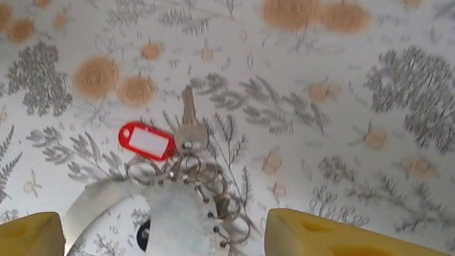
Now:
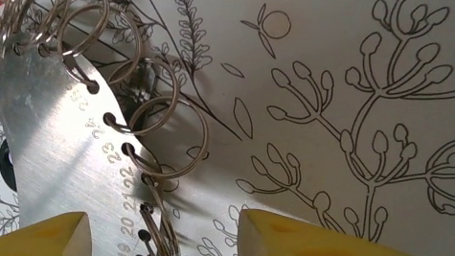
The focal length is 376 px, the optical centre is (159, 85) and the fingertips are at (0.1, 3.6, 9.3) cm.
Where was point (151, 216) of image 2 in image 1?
out of view
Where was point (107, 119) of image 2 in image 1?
[209, 214]
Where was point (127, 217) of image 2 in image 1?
out of view
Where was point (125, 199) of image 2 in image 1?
[209, 255]
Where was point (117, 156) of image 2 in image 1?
[210, 232]
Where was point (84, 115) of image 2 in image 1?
[198, 212]
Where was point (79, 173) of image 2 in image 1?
[187, 240]
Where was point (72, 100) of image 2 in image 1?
[194, 204]
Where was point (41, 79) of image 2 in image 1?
[181, 193]
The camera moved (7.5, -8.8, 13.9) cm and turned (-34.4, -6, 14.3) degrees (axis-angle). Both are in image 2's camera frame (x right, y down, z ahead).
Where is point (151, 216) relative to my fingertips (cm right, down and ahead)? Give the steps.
In image 1: out of view, so can't triangulate
Estimated depth ≈ 10.9 cm
Right of the camera = (x − centre x) × depth / focal length = (151 − 159) × 10.9 / 376 = -0.2 cm
Down from the camera = (y − centre y) × depth / focal length = (216 − 85) × 10.9 / 376 = 3.8 cm
Offset = (right, down, depth) − fingertips = (-0.2, 3.8, 10.9) − (0.1, 3.6, 9.3) = (-0.3, 0.2, 1.6) cm
Between the fingers? maybe
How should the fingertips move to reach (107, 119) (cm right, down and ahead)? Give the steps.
In image 1: (209, 214)
Lens distortion: small
With the camera's turn undone = (209, 214) rotated by (34.4, 6, -14.3) degrees = (252, -39)
Shift in y = -39 − 119 = -158 px
Pixels from centre = -39 − 85 = -124 px
Depth = (focal length × move down − pixels from centre × move ahead) / shift = (376 × (-8.8) − (-124) × 13.9) / (-158) = (-3308.8 − (-1723.6)) / (-158) = -1585.2 / (-158) = 10.0 cm
Right of the camera = (x − centre x) × depth / focal length = (107 − 159) × 10.0 / 376 = -1.4 cm
Down from the camera = (y − centre y) × depth / focal length = (119 − 85) × 10.0 / 376 = 0.9 cm
Offset = (right, down, depth) − fingertips = (-1.4, 0.9, 10.0) − (0.1, 3.6, 9.3) = (-1.5, -2.7, 0.7) cm
Between the fingers? no
